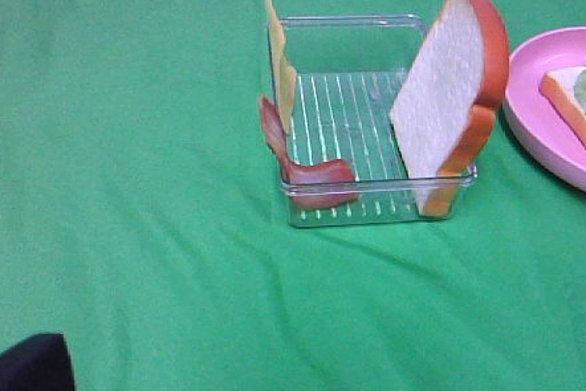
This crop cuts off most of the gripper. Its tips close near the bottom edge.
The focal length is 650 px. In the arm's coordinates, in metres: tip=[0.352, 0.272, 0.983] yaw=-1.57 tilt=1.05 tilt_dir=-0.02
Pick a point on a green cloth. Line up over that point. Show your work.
Green cloth: at (362, 385)
Going straight down, the gripper lands: below the picture
Error right in the picture ≈ 0.031 m
Error up in the picture ≈ 0.110 m
Picture right, in the arm's axes = (cos(yaw), sin(yaw)) = (cos(-1.57), sin(-1.57)) = (0.001, -1.000)
Picture up, in the arm's axes = (-sin(yaw), cos(yaw)) = (1.000, 0.001)
Move = error right · picture right + error up · picture up = 0.031 · (0.001, -1.000) + 0.110 · (1.000, 0.001) = (0.110, -0.031) m
New position = tip + move = (0.352, 0.272) + (0.110, -0.031) = (0.462, 0.241) m
Length of the move = √(0.110² + (-0.031)²) = 0.114 m
Lined up to begin with (within 0.02 m)? 0.114 ≥ 0.02, so no
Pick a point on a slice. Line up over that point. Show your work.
Slice: at (448, 100)
Going straight down, the gripper lands: below the picture
Error right in the picture ≈ 0.086 m
Error up in the picture ≈ 0.276 m
Picture right, in the arm's axes = (cos(yaw), sin(yaw)) = (cos(-1.57), sin(-1.57)) = (0.001, -1.000)
Picture up, in the arm's axes = (-sin(yaw), cos(yaw)) = (1.000, 0.001)
Move = error right · picture right + error up · picture up = 0.086 · (0.001, -1.000) + 0.276 · (1.000, 0.001) = (0.276, -0.086) m
New position = tip + move = (0.352, 0.272) + (0.276, -0.086) = (0.628, 0.186) m
Length of the move = √(0.276² + (-0.086)²) = 0.289 m
Lined up to begin with (within 0.02 m)? 0.289 ≥ 0.02, so no
